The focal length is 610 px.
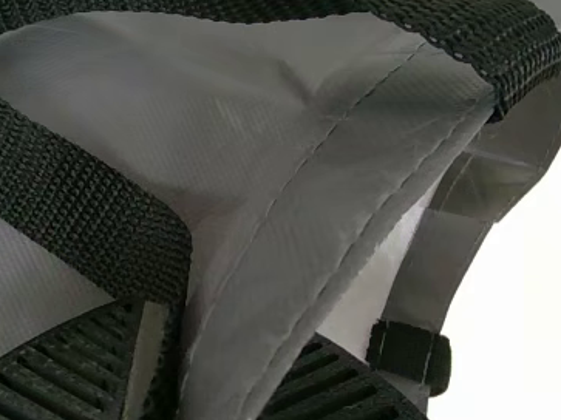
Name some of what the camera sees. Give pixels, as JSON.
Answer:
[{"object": "gray bag", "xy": [289, 223]}]

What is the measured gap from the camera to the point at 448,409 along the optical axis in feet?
1.184

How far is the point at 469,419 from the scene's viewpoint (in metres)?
0.363

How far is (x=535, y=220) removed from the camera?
43.2 cm

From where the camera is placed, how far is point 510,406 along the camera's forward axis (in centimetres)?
37.3

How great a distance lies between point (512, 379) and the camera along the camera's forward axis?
14.97 inches

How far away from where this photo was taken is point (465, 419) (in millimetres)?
362

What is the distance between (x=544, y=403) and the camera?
1.244ft

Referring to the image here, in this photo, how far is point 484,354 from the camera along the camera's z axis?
38.2 centimetres
